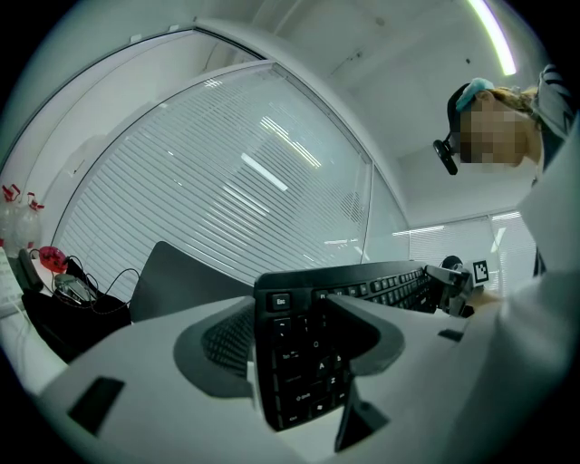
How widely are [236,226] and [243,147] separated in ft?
1.063

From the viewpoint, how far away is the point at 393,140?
180.5cm

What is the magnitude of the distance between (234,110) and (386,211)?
4.650ft

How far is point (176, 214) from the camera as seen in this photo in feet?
1.085

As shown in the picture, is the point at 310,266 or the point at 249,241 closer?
the point at 249,241

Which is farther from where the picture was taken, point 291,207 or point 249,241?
point 291,207

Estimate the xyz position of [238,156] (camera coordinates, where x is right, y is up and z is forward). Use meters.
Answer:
(-0.206, 0.287, 0.468)

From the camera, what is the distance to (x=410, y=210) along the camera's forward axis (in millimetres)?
1735

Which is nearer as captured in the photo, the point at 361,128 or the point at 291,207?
the point at 291,207

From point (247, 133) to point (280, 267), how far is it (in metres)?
0.577

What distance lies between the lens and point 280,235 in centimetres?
52.5

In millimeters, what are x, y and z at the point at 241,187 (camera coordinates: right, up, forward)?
(-183, 157, 461)

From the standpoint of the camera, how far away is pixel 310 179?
2.193ft

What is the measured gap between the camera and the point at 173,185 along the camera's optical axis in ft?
1.085

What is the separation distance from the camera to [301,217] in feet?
1.956

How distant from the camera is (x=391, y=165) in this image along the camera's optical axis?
5.250 feet

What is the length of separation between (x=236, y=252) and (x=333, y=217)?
0.526m

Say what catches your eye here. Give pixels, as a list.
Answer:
- keyboard (304, 381)
